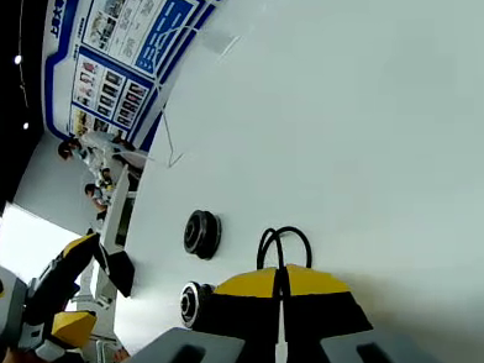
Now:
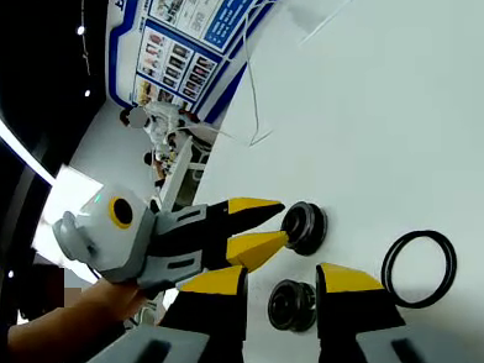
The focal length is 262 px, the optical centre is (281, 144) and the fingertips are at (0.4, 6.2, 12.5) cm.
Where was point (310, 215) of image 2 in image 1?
[203, 221]
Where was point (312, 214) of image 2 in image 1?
[205, 220]
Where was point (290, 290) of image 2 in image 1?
[192, 291]
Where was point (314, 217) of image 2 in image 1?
[206, 223]
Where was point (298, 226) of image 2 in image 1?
[194, 232]
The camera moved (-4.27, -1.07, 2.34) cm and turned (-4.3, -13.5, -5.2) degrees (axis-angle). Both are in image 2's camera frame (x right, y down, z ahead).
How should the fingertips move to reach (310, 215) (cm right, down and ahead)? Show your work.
Match in image 1: (203, 221)
Lens distortion: too large to triangulate
Depth by eye ≈ 19.8 cm
Right of the camera ≈ 2.2 cm
Down from the camera ≈ 5.6 cm
From the fingertips = (right, down, depth) − fingertips = (2.2, 5.6, 19.8) − (0.4, 6.2, 12.5) = (1.8, -0.6, 7.3) cm
Would closing now pinch that exact spot? no
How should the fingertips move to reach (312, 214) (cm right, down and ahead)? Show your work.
Match in image 1: (205, 220)
Lens distortion: too large to triangulate
Depth by eye ≈ 19.9 cm
Right of the camera ≈ 2.4 cm
Down from the camera ≈ 5.5 cm
From the fingertips = (right, down, depth) − fingertips = (2.4, 5.5, 19.9) − (0.4, 6.2, 12.5) = (2.0, -0.7, 7.4) cm
Would closing now pinch that exact spot? no
